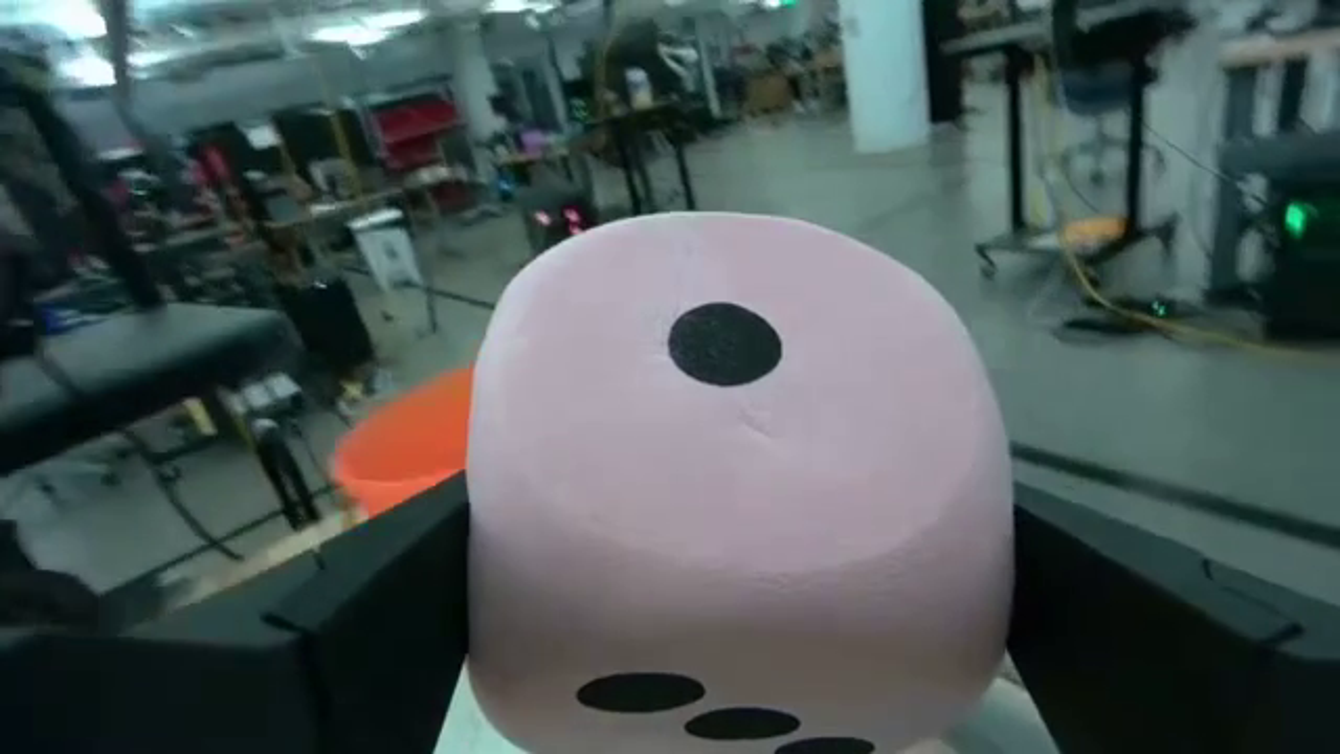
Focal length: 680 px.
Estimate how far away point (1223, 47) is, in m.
2.142
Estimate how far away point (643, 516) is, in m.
0.075
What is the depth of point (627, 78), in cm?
489.6
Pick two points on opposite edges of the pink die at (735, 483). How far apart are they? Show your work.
Physical span ≈ 6.6 cm
Edges: (470, 483), (1010, 483)
Apparent span = 1010 - 470 = 540 px
